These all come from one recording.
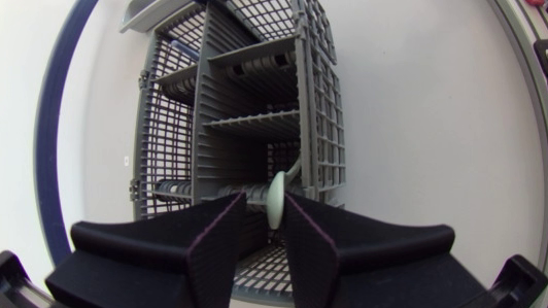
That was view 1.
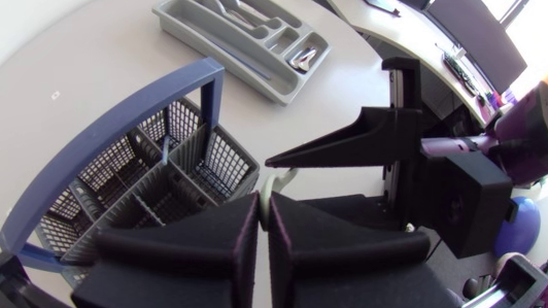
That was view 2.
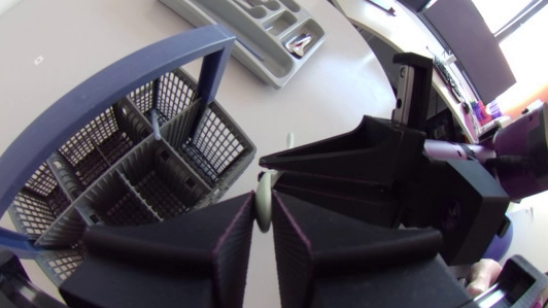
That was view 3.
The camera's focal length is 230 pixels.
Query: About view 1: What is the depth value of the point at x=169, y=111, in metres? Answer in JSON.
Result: {"value_m": 0.210}
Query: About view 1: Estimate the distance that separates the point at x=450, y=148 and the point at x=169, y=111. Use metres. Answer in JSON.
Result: {"value_m": 0.275}
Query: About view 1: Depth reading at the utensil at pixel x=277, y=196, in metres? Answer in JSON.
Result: {"value_m": 0.101}
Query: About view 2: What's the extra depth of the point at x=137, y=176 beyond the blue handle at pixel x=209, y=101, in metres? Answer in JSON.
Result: {"value_m": 0.081}
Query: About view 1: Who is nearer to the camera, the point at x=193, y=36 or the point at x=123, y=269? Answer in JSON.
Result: {"value": "point at x=123, y=269"}
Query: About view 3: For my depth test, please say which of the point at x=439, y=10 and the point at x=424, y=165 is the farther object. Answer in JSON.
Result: {"value": "point at x=439, y=10"}
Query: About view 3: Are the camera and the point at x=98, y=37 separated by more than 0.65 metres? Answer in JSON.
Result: {"value": false}
